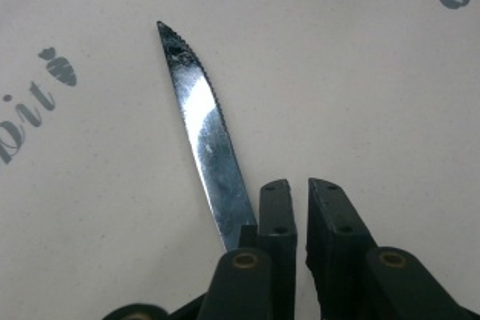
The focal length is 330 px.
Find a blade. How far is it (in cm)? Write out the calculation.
Location: (213, 153)
Opposite edges: (189, 137), (224, 126)
Size in pixels = sqrt((224 - 189)^2 + (137 - 126)^2) = 37 px
Physical size: about 1.4 cm
Distance from the camera = focal length * physical size / size in pixels = 330 * 1.4 / 37 = 12.5 cm
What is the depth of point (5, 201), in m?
0.110
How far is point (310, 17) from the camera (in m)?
0.153
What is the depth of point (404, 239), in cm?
12.6
